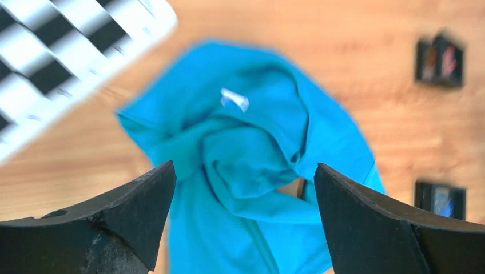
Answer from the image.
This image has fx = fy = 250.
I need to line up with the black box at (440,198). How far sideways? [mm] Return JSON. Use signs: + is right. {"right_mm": 273}
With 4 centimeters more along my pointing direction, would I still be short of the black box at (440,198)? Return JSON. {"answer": true}
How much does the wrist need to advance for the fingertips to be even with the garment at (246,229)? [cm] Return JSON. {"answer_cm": 1.6}
